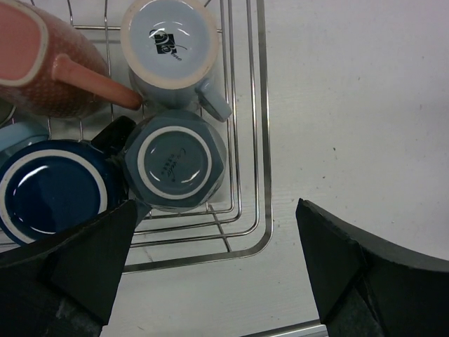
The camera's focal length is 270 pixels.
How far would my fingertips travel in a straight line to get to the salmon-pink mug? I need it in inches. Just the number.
5.3
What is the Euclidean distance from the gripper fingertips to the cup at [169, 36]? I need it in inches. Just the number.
5.0
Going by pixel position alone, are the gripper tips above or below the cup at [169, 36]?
below
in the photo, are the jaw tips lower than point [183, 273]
no
